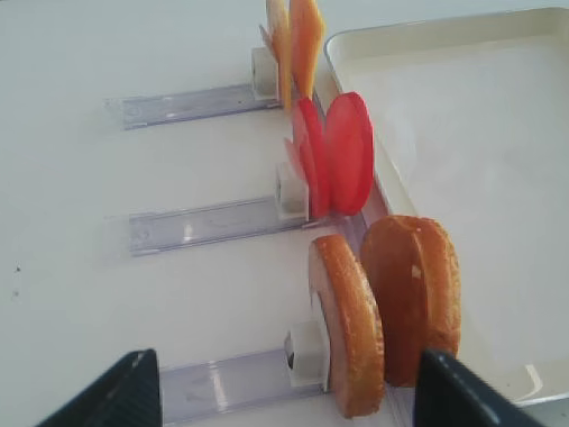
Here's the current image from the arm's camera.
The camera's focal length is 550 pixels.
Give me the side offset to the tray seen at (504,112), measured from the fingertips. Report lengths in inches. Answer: right by 7.6 in
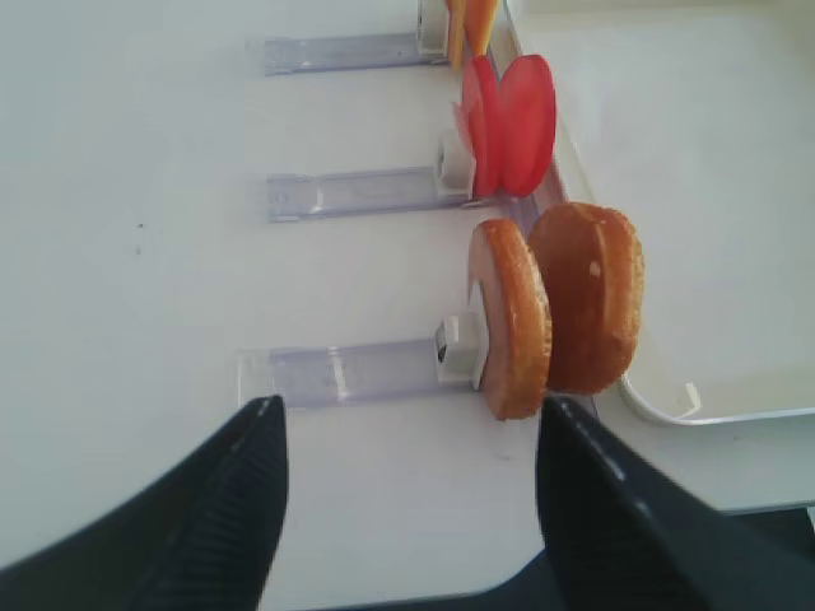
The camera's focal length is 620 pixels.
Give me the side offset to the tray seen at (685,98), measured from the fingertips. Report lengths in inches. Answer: right by 8.1 in
